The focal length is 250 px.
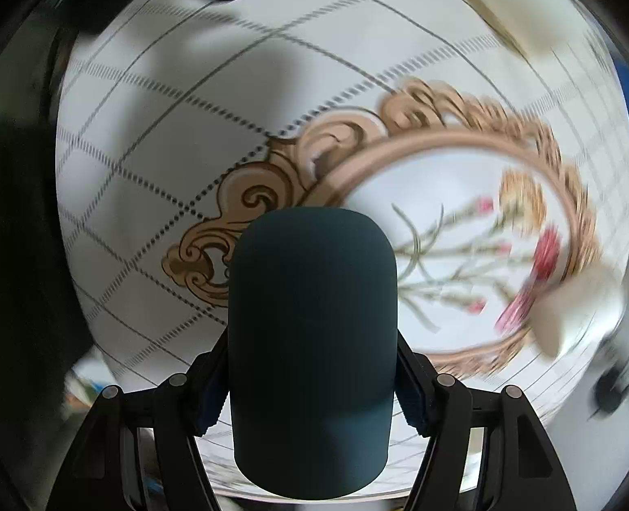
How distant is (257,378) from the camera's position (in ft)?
0.24

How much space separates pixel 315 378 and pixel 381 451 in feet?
0.16

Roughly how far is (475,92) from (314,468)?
0.20 meters

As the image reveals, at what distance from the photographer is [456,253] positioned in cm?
13.3

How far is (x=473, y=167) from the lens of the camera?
0.12m

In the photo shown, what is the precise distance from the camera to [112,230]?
13.0cm

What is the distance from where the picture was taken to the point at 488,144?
0.365 ft

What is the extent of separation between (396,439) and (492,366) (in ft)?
0.39

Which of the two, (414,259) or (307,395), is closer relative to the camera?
(307,395)

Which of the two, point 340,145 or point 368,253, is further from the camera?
point 340,145

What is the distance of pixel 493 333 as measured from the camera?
15.1cm

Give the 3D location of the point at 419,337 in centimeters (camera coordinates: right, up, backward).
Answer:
(7.1, -5.4, -15.1)

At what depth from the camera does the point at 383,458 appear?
7.7 centimetres

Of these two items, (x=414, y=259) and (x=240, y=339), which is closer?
(x=240, y=339)

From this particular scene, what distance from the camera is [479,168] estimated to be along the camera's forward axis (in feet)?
0.38

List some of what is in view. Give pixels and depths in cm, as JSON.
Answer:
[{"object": "dark teal cup", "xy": [313, 338], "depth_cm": 7.4}, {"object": "patterned tablecloth", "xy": [158, 159], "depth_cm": 11.7}]

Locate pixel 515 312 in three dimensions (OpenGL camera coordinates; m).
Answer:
(0.157, -0.043, -0.146)
